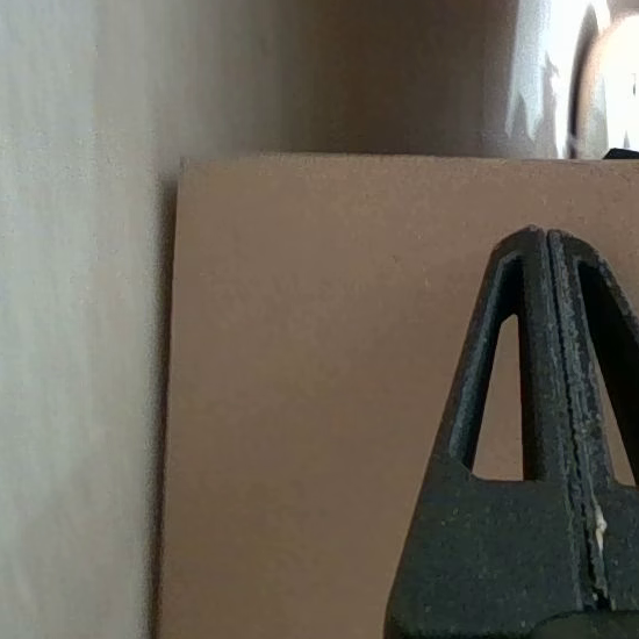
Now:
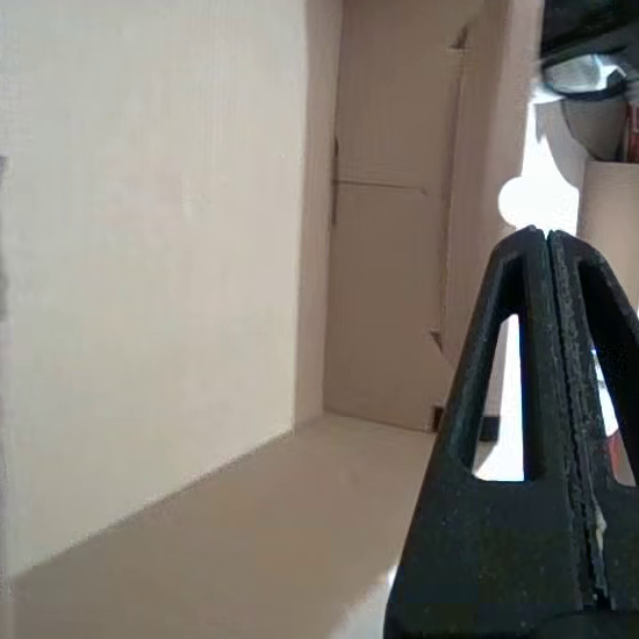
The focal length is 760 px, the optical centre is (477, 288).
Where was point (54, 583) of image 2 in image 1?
out of view
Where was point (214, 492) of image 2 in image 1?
out of view
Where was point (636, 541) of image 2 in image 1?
on the gripper
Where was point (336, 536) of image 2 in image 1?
out of view
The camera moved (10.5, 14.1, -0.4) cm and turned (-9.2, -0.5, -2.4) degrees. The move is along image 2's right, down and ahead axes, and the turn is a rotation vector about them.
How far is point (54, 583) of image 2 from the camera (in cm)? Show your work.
In image 1: out of view, so can't triangulate
Depth ≈ 26.2 cm
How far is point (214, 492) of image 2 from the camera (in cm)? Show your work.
In image 1: out of view, so can't triangulate
Depth ≈ 34.5 cm
